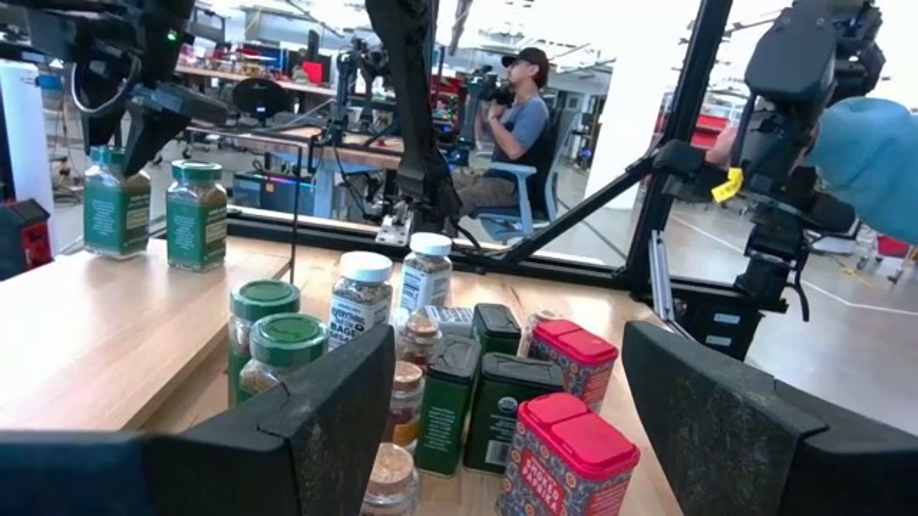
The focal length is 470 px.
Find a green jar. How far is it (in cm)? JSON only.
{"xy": [289, 337], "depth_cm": 26.8}
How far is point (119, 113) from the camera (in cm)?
43.8
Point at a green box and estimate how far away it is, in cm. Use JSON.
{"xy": [453, 360], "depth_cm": 31.9}
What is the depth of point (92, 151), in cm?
44.3
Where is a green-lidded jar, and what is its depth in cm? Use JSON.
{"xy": [195, 195], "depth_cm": 45.8}
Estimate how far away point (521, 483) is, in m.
0.285
